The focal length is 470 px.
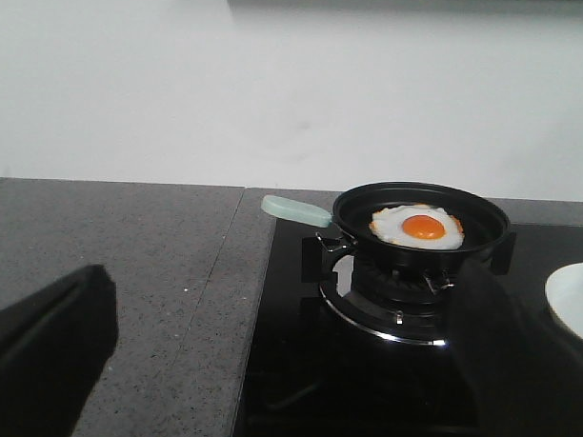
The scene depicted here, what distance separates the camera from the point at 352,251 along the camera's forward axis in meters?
0.538

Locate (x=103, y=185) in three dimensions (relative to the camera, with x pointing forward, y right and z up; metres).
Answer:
(0.744, -0.297, 0.053)

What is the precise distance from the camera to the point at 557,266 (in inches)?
21.48

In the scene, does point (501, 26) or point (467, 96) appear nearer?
point (501, 26)

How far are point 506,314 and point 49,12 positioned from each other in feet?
2.388

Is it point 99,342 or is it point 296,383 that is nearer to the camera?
point 99,342

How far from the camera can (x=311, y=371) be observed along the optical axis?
383mm

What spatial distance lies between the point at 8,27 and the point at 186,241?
0.399 m

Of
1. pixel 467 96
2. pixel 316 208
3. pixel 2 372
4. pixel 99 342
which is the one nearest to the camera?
pixel 2 372

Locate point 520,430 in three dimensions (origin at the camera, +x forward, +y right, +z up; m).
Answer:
(0.078, 0.038, -0.035)

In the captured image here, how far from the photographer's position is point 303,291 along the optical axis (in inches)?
19.11

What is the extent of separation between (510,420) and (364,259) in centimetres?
39.0

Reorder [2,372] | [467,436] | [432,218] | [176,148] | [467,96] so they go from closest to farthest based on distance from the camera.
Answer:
[2,372] < [467,436] < [432,218] < [467,96] < [176,148]

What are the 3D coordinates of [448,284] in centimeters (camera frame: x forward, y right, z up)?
(39.7, 13.2, -5.5)

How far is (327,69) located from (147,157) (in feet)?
1.011

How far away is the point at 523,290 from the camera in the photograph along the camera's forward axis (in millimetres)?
497

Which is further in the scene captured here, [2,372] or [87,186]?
[87,186]

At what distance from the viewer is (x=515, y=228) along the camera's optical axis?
63.2 cm

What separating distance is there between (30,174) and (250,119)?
36.5cm

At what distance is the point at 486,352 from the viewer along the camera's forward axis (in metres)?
0.089

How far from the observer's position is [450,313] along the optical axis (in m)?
0.106

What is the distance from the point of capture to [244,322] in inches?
17.46

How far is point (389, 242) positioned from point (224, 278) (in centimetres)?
18.5
